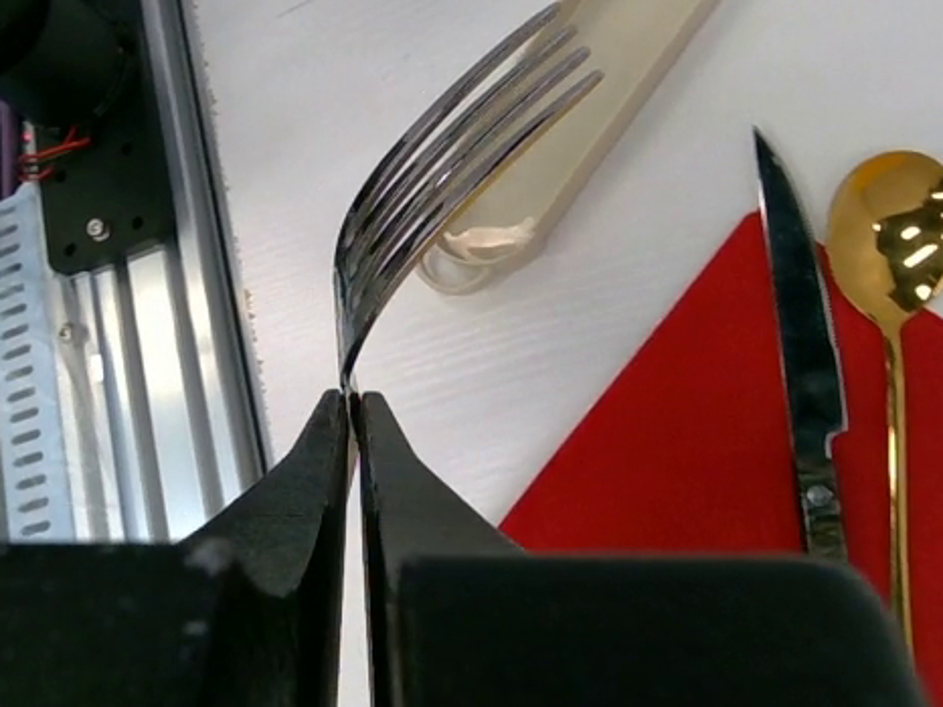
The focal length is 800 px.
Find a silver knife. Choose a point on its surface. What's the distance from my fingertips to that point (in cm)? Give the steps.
Where the fingertips would meet: at (350, 415), depth ≈ 14.9 cm
Silver knife: at (810, 355), depth ≈ 26.6 cm
Forward = object depth - fingertip depth = 26.6 - 14.9 = 11.7 cm
Right of the fingertips ≈ 15.3 cm
Down from the fingertips ≈ -0.6 cm
Total distance = √(forward² + right² + down²) = √(11.7² + 15.3² + (-0.6)²) = 19.3 cm
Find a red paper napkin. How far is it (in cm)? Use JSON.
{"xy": [674, 462], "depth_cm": 27.7}
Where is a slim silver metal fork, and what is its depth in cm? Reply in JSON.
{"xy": [423, 183], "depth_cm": 11.7}
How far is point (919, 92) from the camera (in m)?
0.27
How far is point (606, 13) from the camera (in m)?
0.32
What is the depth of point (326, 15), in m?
0.37
